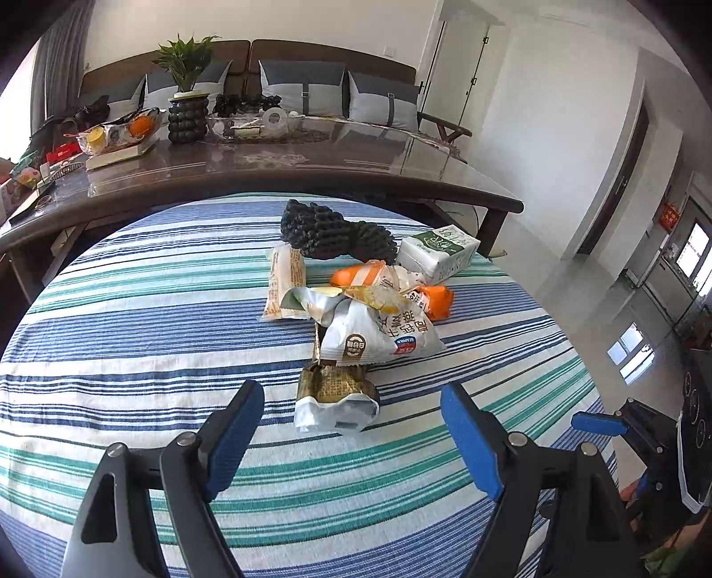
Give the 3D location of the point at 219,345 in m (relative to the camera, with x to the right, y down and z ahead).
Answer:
(-0.097, 0.028, 0.184)

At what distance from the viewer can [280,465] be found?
0.444 feet

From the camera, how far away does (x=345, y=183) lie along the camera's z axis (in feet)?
1.382

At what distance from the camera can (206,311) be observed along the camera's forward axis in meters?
0.202

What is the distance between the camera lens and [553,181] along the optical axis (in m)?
1.666

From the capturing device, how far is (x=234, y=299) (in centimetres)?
21.7

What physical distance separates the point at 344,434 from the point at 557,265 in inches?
90.00

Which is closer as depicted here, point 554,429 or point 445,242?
point 554,429

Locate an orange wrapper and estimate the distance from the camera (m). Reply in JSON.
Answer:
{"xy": [436, 298], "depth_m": 0.215}

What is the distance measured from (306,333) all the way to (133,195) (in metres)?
0.353

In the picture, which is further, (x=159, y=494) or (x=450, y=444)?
(x=450, y=444)

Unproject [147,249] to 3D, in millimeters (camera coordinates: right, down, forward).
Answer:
(-230, -66, 240)

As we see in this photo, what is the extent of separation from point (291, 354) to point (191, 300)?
0.102 metres

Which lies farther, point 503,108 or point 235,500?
point 503,108

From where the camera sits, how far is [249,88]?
4.151 ft

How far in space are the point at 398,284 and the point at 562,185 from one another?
7.930 ft

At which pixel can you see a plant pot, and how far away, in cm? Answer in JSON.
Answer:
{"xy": [187, 116], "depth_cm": 42.7}

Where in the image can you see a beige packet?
[285, 285]

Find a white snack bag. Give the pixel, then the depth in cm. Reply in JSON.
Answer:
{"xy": [383, 338], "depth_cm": 16.2}

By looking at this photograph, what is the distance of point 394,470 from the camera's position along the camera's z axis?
0.146m

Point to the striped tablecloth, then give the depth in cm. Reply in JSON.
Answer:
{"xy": [134, 320], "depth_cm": 17.7}

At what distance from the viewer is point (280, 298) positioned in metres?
0.201

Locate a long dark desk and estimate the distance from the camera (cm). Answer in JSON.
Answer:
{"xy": [267, 169], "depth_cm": 37.2}
